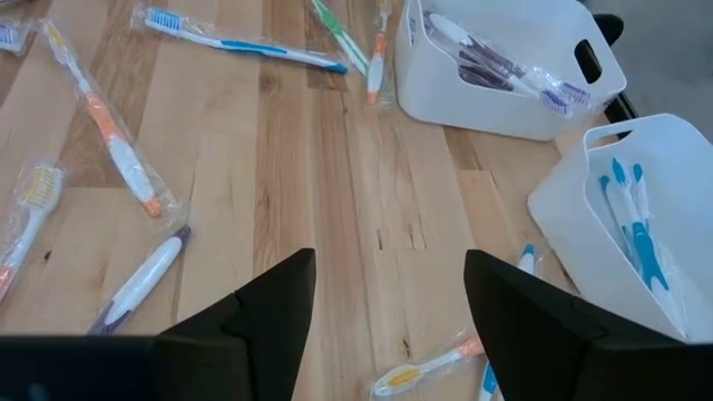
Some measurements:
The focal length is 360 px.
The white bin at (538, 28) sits 397 mm from the camera.
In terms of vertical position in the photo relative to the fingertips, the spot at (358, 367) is further down.
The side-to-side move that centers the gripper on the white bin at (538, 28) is 191 mm to the right.
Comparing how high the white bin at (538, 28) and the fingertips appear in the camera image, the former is higher.
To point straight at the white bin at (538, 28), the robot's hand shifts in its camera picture up.
